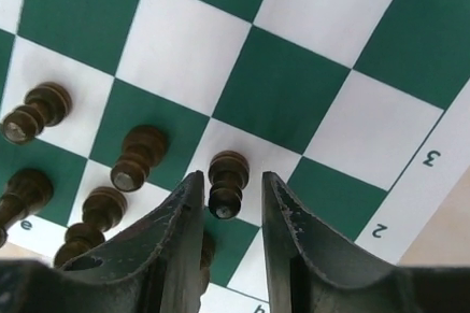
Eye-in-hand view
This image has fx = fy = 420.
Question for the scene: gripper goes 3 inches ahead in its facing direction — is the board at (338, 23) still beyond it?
no
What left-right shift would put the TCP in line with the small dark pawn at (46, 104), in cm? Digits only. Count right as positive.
-6
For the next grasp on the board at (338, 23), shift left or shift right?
right
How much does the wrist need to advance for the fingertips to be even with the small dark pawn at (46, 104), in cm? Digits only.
2
